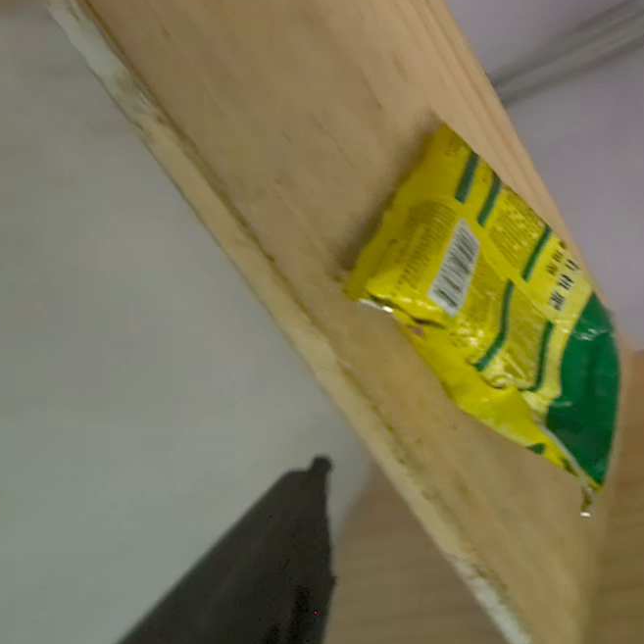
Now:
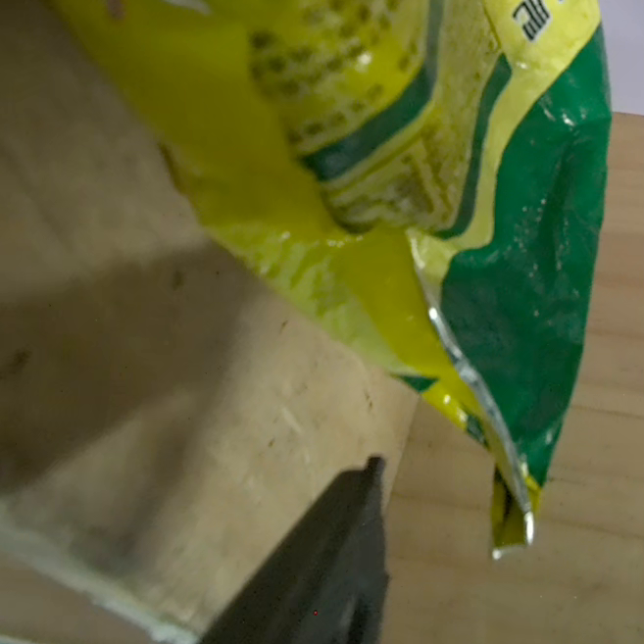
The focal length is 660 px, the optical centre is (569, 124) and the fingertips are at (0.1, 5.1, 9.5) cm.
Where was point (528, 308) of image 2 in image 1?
[586, 418]
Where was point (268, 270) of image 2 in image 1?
[478, 415]
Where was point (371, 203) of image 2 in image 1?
[499, 377]
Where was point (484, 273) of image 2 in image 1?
[564, 408]
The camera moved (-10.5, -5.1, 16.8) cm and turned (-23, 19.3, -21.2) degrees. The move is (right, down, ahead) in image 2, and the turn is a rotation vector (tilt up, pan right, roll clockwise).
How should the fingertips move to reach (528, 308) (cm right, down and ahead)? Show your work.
Match in image 1: (586, 418)
Lens distortion: small
Corrected for the turn = (586, 418) rotated by (23, -19.3, 21.2) degrees = (308, 94)
Shift in x = 308 − 528 = -220 px
Pixels from centre = 308 − 569 = -261 px
Depth = (focal length × move right − pixels from centre × move ahead) / shift = (660 × (-10.5) − (-261) × 16.8) / (-220) = (-6930 − (-4384.8)) / (-220) = -2545.2 / (-220) = 11.6 cm
Right of the camera ≈ -0.7 cm
Down from the camera ≈ 3.0 cm
From the fingertips = (right, down, depth) − fingertips = (-0.7, 3.0, 11.6) − (0.1, 5.1, 9.5) = (-0.8, -2.1, 2.1) cm
Between the fingers? no
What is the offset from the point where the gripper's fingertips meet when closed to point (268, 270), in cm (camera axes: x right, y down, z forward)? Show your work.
Match in image 1: (478, 415)
Lens distortion: small, but non-square pixels can throw off triangulation
Estimated depth ≈ 8.8 cm
Right of the camera = (x − centre x) × depth / focal length = (268 − 569) × 8.8 / 660 = -4.0 cm
Down from the camera = (y − centre y) × depth / focal length = (270 − 124) × 8.8 / 660 = 1.9 cm
From the fingertips = (right, down, depth) − fingertips = (-4.0, 1.9, 8.8) − (0.1, 5.1, 9.5) = (-4.1, -3.2, -0.7) cm
Between the fingers? no
